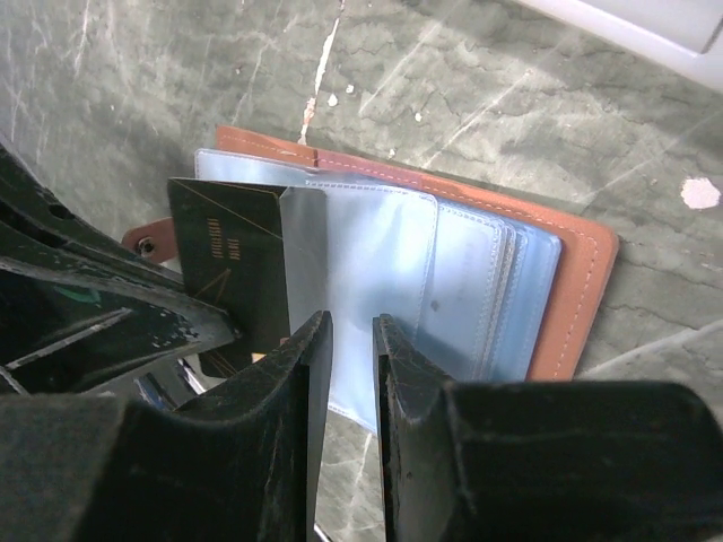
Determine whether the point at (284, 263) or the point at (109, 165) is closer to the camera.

The point at (284, 263) is closer.

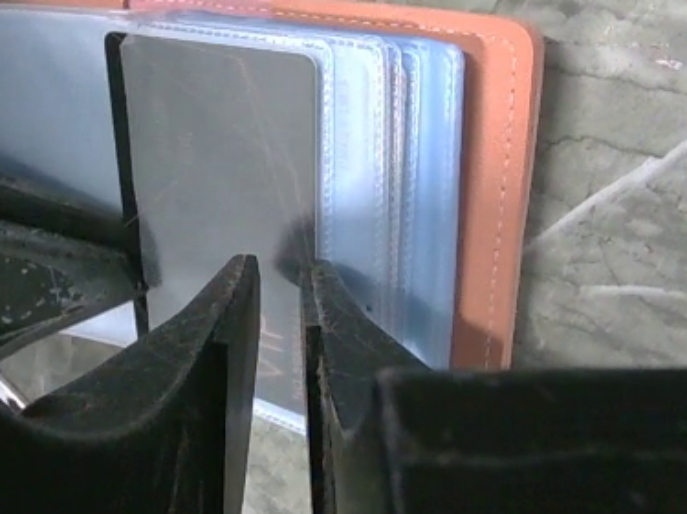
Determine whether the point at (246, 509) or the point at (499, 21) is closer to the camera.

The point at (499, 21) is closer.

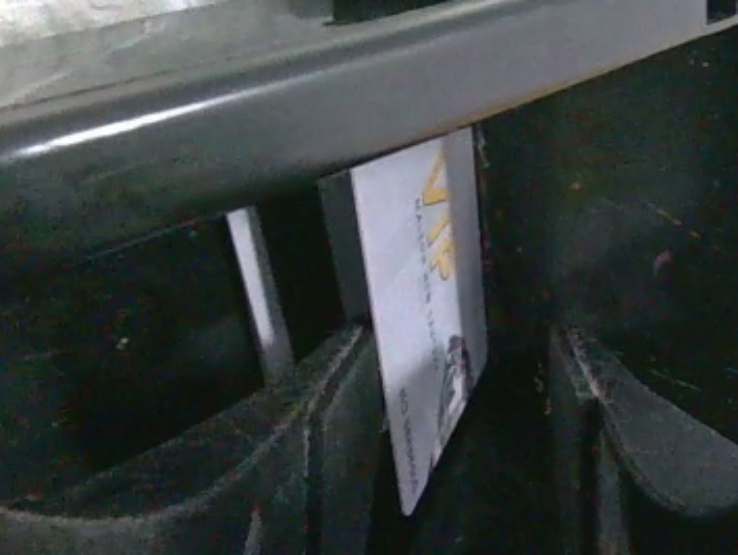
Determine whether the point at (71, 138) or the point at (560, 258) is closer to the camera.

The point at (71, 138) is closer.

